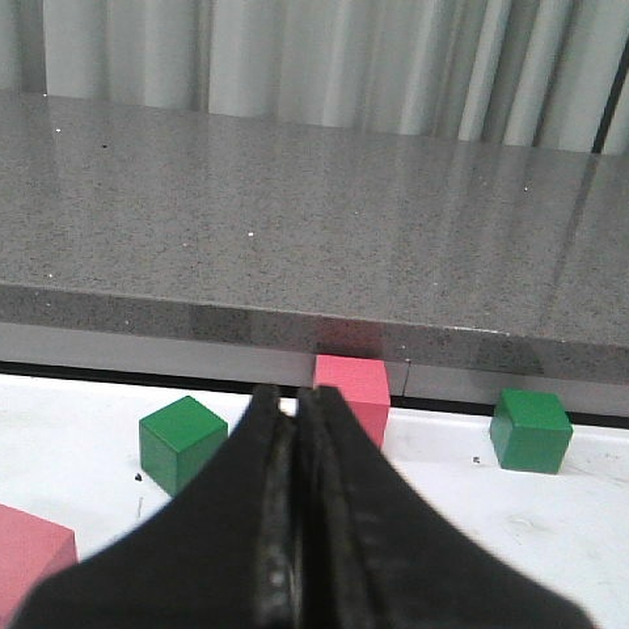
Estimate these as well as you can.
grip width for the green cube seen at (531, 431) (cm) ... 6.7
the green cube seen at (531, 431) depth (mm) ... 520
